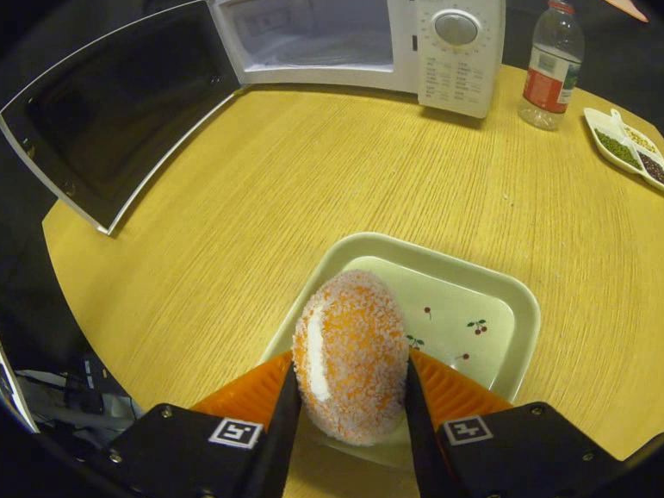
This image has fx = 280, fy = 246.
Looking at this photo, what's the depth of the pale tray at <486, 303>?
Approximately 16 centimeters.
Which object has the greater depth, the breaded food at <352, 355> or the point at <344, 163>?
Probably the point at <344, 163>.
Less than 14 centimeters from the camera: is that where the point at <550, 171> is?
no
I'd like to know how much farther the point at <154, 387> is than the point at <555, 380> from where the camera is.
Close to 4 centimeters.
Tell me how far into the scene the round wooden table at <279, 209> sits, measured from the camera.
That's 23 centimeters.
How much distance separates the camera from the point at <282, 64>?
Close to 32 centimeters.
Guess how far the point at <128, 309> is from the lens.
That's 20 centimeters.
Is the point at <510, 213> nearer than 30 centimeters to the camera or not?
yes
